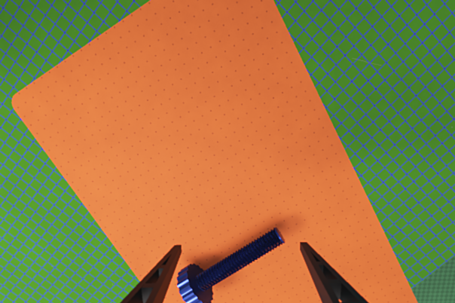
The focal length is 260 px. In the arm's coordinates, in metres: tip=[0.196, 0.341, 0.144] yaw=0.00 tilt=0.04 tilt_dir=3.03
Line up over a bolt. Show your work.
Bolt: pixel (200, 282)
Spot straight below the gripper: (244, 190)
Error right in the image ~ -0.048 m
Error up in the image ~ -0.092 m
Image right, in the arm's axes = (cos(yaw), sin(yaw)) = (cos(0.00), sin(0.00)) = (1.000, 0.000)
Image up, in the arm's axes = (-sin(yaw), cos(yaw)) = (0.000, 1.000)
Move = error right * image right + error up * image up = -0.048 * (1.000, 0.000) + (-0.092) * (0.000, 1.000) = (-0.048, -0.092) m
Target = tip + move = (0.196, 0.341) + (-0.048, -0.092) = (0.148, 0.249) m
Distance to move = sqrt((-0.048)**2 + (-0.092)**2) = 0.104 m
Lined up to begin with (within 0.02 m)? 0.104 >= 0.02, so no
